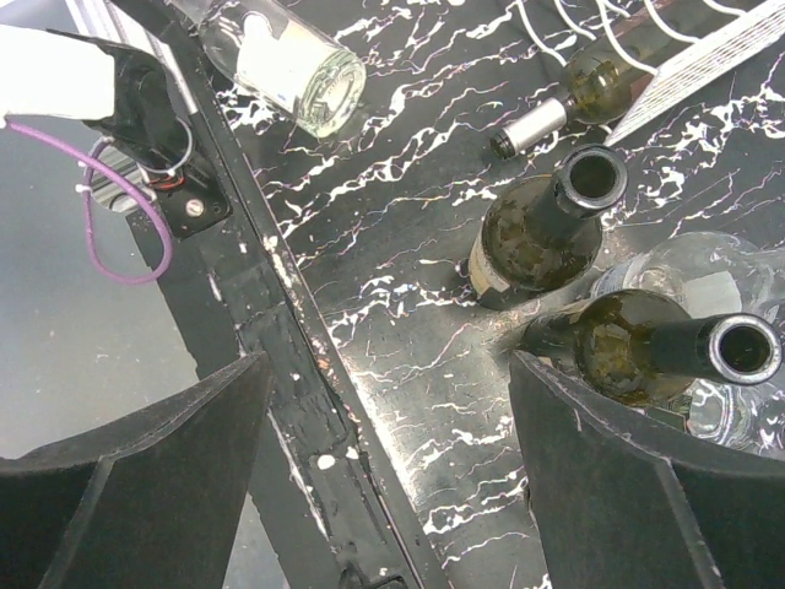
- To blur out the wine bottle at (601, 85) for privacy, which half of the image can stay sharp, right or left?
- left
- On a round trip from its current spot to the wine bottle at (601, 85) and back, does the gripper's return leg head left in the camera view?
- yes
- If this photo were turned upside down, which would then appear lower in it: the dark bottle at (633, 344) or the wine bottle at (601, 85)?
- the wine bottle
